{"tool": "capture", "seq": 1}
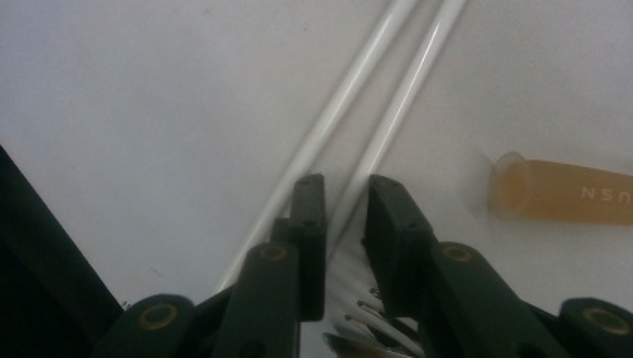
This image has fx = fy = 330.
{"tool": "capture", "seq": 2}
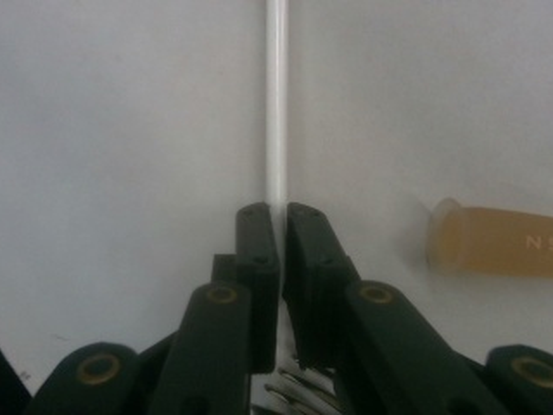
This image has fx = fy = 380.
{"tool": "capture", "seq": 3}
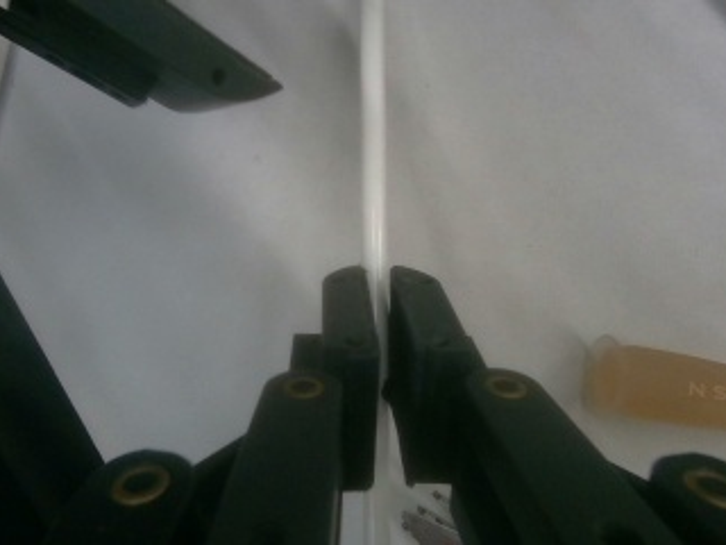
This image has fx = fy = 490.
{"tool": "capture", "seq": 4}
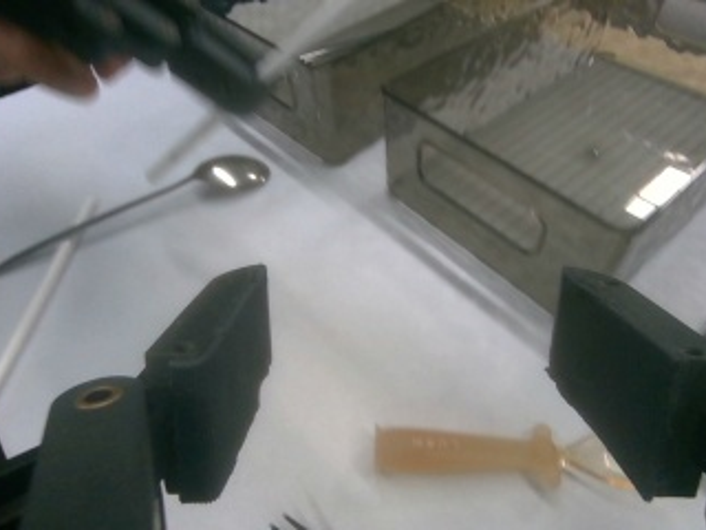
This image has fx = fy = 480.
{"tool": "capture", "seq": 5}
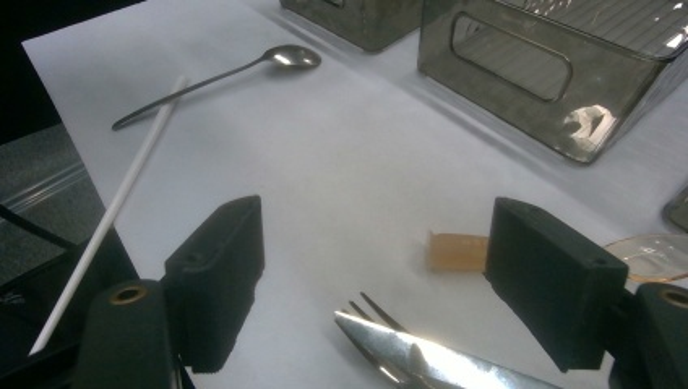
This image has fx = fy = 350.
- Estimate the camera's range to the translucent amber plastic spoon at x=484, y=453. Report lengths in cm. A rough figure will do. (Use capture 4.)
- 20 cm.
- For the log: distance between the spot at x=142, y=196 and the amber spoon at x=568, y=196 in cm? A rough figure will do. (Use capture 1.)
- 14 cm.
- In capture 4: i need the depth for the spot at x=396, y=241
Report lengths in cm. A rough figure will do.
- 29 cm.
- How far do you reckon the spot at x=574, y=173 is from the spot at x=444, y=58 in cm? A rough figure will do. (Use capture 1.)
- 5 cm.
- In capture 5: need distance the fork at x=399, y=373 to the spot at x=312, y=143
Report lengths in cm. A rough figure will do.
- 16 cm.
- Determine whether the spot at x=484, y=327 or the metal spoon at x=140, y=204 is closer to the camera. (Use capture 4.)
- The spot at x=484, y=327.
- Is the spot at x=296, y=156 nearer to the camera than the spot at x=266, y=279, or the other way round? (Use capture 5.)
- The spot at x=266, y=279.
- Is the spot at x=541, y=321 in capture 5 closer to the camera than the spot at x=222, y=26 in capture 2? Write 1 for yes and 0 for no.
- 1
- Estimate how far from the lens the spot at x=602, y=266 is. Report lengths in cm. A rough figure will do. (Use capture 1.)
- 11 cm.
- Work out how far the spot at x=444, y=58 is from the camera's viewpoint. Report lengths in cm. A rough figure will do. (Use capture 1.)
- 11 cm.
